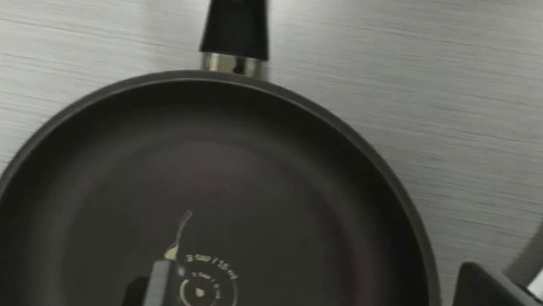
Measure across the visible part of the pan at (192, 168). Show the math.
Actual span ≈ 26.6 cm
Edges: (8, 166), (404, 190)
Span in pixels = √((404 - 8)² + (190 - 166)²) = 397 px
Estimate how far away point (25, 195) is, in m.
0.375
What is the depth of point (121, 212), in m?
0.403
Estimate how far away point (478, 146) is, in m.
0.357
